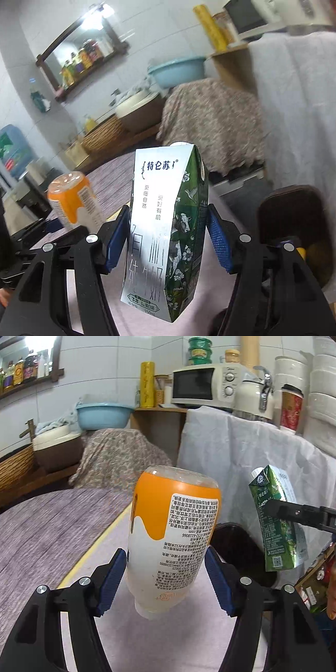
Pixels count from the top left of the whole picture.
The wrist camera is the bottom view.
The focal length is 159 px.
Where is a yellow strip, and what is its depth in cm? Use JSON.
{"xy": [97, 543], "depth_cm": 27.7}
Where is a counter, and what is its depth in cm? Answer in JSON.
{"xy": [36, 532], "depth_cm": 27.9}
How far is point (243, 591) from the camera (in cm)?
6.5
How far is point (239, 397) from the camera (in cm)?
43.3
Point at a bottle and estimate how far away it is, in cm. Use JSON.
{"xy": [173, 540], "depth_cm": 8.8}
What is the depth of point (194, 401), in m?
0.686
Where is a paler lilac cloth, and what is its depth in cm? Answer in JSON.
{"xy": [165, 641], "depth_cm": 15.0}
